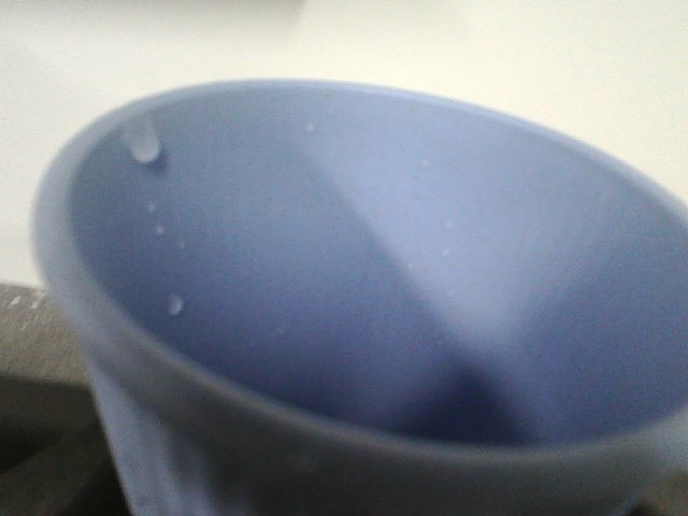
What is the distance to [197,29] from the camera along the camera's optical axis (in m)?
0.347

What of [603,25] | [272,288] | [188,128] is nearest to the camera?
[188,128]

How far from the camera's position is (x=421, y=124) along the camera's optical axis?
4.70 inches

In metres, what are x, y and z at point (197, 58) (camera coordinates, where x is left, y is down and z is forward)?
(0.102, -0.127, 0.357)

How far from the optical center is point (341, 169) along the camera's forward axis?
11.6 cm

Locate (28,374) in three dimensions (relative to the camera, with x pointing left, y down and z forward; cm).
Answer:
(23.7, 9.4, 39.3)

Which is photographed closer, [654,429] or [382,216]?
[654,429]

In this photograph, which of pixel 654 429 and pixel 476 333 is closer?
pixel 654 429

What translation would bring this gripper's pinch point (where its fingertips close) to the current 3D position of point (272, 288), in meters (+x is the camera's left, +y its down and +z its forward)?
(0.018, -0.022, 0.000)

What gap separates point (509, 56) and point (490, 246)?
0.247m

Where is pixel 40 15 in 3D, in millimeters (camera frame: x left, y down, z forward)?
(209, -157, 360)

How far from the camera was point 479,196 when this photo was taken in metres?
0.117

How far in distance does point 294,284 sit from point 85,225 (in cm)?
4.8

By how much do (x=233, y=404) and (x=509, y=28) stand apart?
1.003 ft

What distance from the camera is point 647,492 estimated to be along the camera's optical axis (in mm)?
70

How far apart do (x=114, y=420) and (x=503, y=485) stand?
0.048 m

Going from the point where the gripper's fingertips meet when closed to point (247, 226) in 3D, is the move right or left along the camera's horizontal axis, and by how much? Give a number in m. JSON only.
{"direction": "left", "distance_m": 0.022}

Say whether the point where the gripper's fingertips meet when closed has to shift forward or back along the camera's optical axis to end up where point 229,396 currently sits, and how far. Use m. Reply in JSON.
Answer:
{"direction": "back", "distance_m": 0.028}

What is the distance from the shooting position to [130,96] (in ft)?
1.238

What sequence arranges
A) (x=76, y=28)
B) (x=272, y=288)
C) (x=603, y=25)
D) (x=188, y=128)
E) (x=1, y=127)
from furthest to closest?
(x=1, y=127) → (x=76, y=28) → (x=603, y=25) → (x=272, y=288) → (x=188, y=128)

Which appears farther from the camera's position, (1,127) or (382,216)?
(1,127)

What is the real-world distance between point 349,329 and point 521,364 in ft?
0.145

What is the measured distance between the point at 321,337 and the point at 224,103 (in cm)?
6.2

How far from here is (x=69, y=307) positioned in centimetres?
7.2

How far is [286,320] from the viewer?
12.2 cm

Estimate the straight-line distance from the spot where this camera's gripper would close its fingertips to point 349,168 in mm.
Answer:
49

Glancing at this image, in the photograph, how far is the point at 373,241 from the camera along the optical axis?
12.2cm
